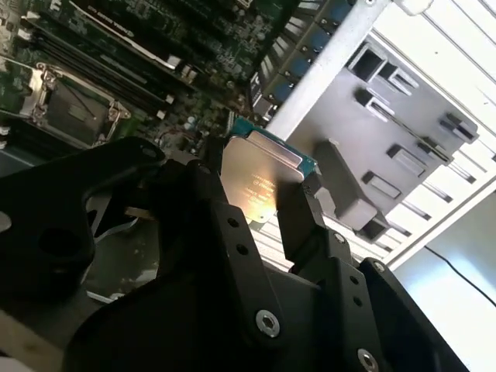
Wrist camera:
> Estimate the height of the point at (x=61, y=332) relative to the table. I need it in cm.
31.7
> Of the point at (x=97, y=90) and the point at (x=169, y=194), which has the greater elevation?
point at (x=169, y=194)
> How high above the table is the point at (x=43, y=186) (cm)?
28.8
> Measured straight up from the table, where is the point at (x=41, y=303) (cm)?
31.3
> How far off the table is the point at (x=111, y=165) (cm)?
27.0
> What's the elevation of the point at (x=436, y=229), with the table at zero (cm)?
0.0
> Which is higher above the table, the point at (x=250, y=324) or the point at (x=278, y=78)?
point at (x=250, y=324)
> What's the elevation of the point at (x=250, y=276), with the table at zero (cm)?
30.3
